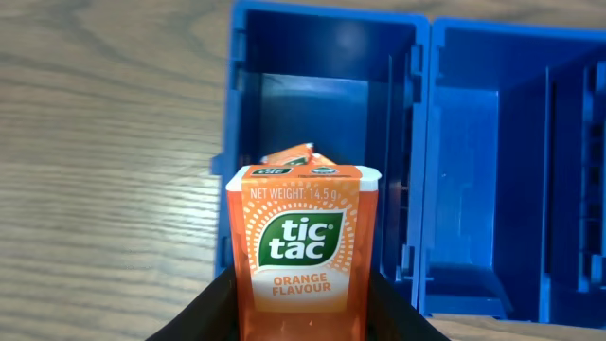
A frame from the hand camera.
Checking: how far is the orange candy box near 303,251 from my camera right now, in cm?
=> 7.6
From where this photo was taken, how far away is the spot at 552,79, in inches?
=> 7.8
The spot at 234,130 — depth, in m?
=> 0.146
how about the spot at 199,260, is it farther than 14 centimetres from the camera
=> yes
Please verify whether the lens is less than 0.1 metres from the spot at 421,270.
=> no
